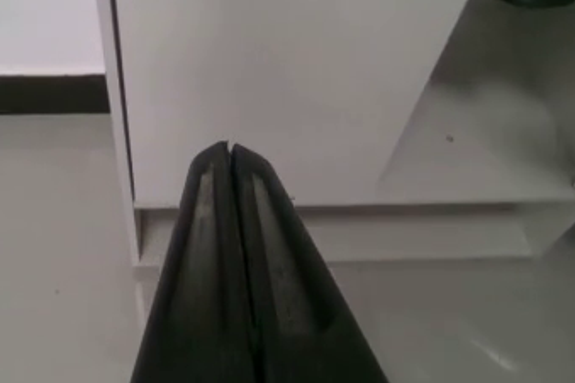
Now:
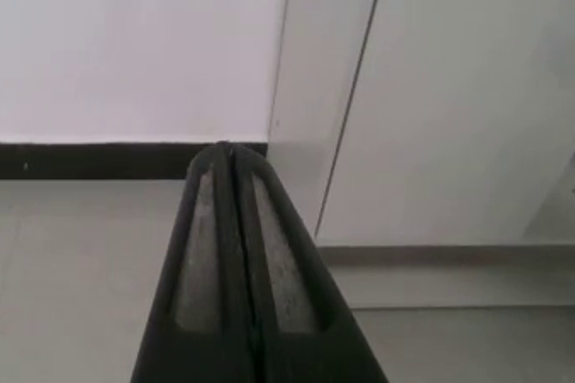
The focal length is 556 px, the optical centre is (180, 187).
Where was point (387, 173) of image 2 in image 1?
[183, 130]
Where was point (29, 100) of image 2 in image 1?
out of view
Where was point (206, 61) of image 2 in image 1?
out of view
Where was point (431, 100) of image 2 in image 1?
[208, 48]
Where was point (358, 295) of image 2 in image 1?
hidden
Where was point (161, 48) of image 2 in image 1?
out of view
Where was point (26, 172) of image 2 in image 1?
out of view
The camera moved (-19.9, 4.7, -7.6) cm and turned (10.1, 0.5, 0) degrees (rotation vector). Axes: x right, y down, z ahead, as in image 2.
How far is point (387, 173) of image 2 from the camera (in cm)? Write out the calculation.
Same point in image 1: (183, 130)
Lens distortion: small
Corrected for the turn = (183, 130) rotated by (-10.1, -0.5, 0) degrees = (178, 228)
Disparity in x = 178 - 387 = -209 px
Pixels from centre = 178 - 180 = -2 px
Depth = (focal length · move right - pixels from centre · move ahead) / disparity = (556 · (-19.9) - (-2) · (-7.6)) / (-209) = (-11064.4 - 15.2) / (-209) = -11079.6 / (-209) = 53.0 cm
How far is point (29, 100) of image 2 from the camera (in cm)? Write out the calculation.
Same point in image 1: out of view, so can't triangulate
Estimated depth ≈ 73.4 cm
